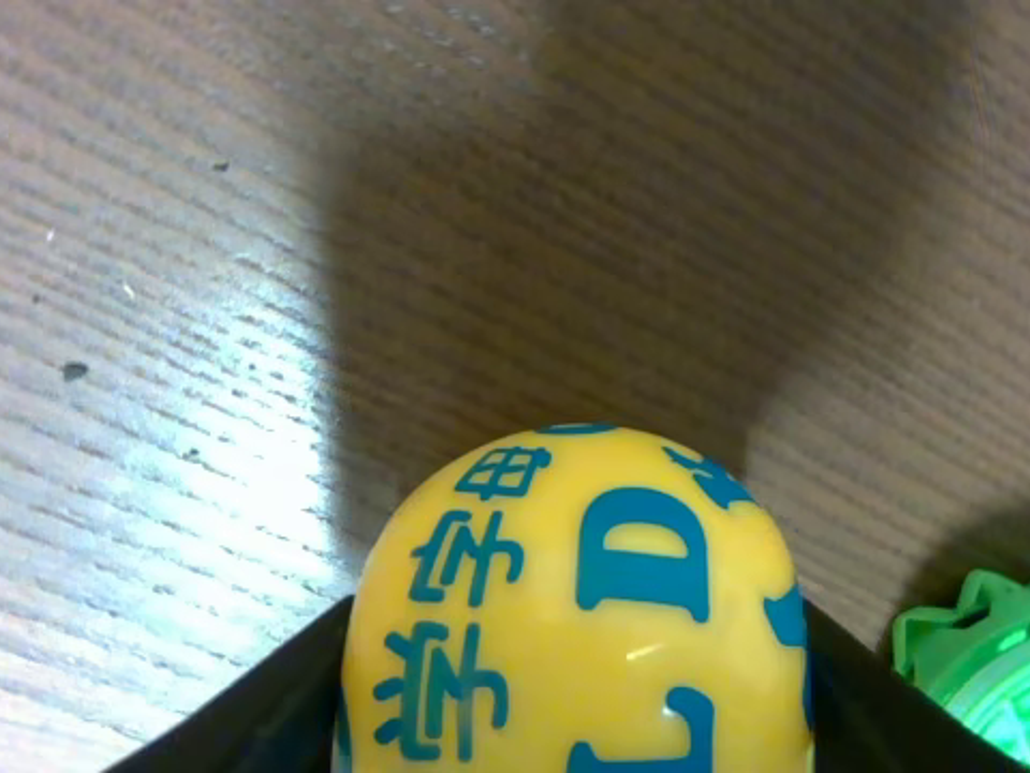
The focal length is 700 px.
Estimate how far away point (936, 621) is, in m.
0.132
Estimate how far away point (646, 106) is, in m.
0.101
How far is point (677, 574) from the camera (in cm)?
6.9
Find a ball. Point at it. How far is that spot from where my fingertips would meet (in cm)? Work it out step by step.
Where the fingertips would meet: pixel (556, 634), depth ≈ 9.5 cm
Ball: pixel (580, 621), depth ≈ 6.5 cm
Ahead = object depth − fingertip depth = 6.5 − 9.5 = -3.0 cm
Right of the fingertips ≈ 0.3 cm
Down from the fingertips ≈ -1.2 cm
Total distance = √(ahead² + right² + down²) = √((-3.0)² + 0.3² + (-1.2)²) = 3.2 cm
